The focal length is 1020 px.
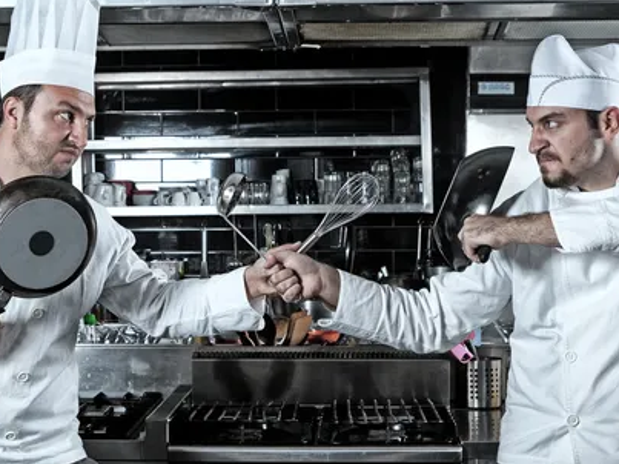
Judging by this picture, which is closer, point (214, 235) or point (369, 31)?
point (369, 31)

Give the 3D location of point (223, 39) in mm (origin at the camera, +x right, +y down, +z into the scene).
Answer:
(-232, -520, 2747)

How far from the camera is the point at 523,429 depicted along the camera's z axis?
6.93ft

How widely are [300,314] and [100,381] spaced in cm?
72

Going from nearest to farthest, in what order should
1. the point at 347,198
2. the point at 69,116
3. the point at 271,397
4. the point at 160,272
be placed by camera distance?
the point at 69,116 < the point at 160,272 < the point at 271,397 < the point at 347,198

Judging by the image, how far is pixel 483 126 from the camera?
4347 millimetres

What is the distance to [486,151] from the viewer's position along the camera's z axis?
8.68 feet

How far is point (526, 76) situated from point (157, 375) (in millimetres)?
1999

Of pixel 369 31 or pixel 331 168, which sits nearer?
pixel 369 31

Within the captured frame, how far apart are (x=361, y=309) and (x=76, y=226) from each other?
2.13 feet

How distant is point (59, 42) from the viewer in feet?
6.84

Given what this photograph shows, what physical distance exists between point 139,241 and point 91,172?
40cm

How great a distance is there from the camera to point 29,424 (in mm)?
2005

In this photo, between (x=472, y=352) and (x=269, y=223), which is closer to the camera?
(x=472, y=352)

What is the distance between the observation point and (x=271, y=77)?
14.9 ft

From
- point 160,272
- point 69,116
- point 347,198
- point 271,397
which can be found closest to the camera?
point 69,116

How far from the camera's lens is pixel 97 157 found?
190 inches

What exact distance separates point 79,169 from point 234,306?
8.39 feet

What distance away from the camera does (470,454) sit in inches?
108

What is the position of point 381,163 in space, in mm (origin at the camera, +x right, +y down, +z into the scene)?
(326, -309, 4615)

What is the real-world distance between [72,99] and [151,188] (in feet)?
9.15

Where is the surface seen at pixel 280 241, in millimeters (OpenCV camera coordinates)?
(-137, 47, 4763)

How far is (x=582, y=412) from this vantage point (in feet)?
6.75
